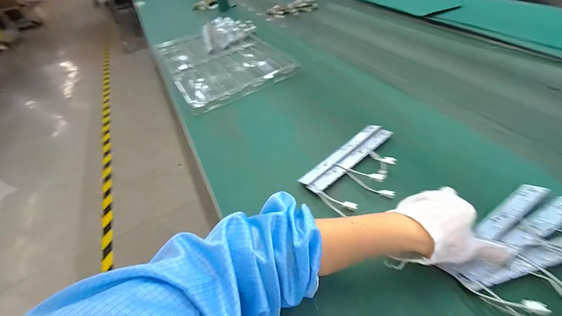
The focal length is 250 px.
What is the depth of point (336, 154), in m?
0.45
